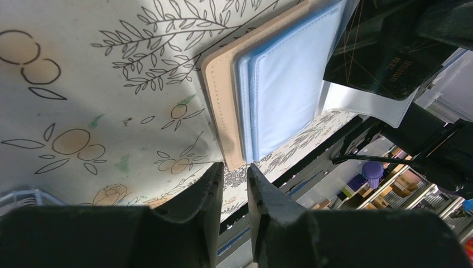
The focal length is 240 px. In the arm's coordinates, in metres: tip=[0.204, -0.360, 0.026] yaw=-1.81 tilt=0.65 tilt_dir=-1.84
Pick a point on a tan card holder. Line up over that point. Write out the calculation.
Tan card holder: at (217, 64)
Going straight down, the gripper lands at: (224, 155)
Error right in the picture ~ -0.001 m
Error up in the picture ~ 0.069 m
Picture right, in the arm's axes = (cos(yaw), sin(yaw)) = (cos(-1.81), sin(-1.81)) = (-0.237, -0.972)
Picture up, in the arm's axes = (-sin(yaw), cos(yaw)) = (0.972, -0.237)
Move = error right * picture right + error up * picture up = -0.001 * (-0.237, -0.972) + 0.069 * (0.972, -0.237) = (0.067, -0.015) m
New position = tip + move = (0.204, -0.360) + (0.067, -0.015) = (0.271, -0.375) m
Length of the move = sqrt(0.067**2 + (-0.015)**2) = 0.069 m
Lined up to begin with (within 0.02 m)? 0.069 >= 0.02, so no
